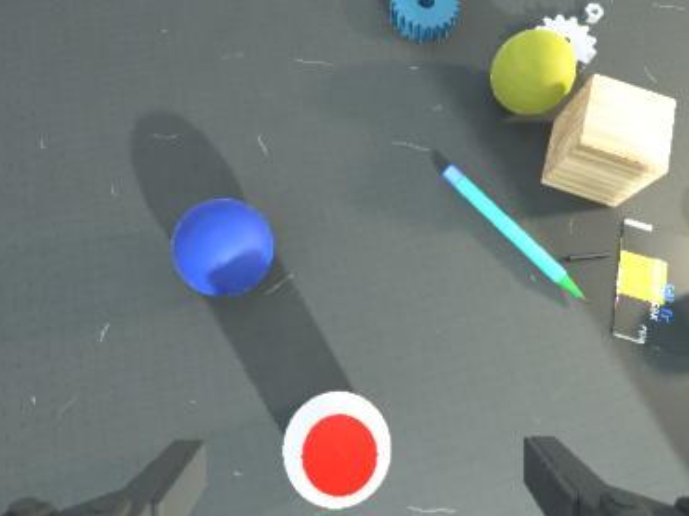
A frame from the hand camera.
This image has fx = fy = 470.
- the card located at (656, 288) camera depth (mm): 313
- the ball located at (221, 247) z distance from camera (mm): 250
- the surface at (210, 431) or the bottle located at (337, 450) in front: bottle located at (337, 450)
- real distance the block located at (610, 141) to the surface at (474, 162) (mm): 87
